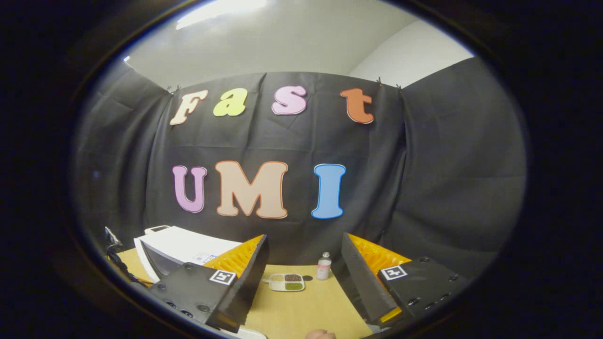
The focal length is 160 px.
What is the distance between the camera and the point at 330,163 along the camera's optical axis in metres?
0.736

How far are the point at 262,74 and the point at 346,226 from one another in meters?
1.167

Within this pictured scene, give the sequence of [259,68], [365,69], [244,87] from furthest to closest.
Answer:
1. [259,68]
2. [365,69]
3. [244,87]

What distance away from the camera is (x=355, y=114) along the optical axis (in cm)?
74.7

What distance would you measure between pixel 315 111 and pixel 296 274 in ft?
3.203

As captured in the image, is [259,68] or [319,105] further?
[259,68]

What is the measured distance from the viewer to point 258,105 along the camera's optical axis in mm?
746

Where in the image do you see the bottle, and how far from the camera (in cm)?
(323, 266), 55.5 cm

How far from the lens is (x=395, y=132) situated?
0.727 m

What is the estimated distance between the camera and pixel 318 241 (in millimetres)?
715

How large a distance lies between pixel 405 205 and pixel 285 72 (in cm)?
118.4

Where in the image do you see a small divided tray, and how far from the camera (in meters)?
(284,282), 0.519 meters

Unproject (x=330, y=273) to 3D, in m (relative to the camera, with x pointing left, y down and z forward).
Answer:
(-0.151, 0.612, 0.621)

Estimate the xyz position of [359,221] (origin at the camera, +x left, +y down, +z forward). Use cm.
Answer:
(-30.2, 29.2, 71.8)

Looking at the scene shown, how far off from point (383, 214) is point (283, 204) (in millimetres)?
553

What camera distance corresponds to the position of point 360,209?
719 mm

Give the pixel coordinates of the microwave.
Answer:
(179, 245)

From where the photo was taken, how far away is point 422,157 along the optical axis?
59.9 cm

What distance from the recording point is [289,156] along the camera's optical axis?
2.380 ft
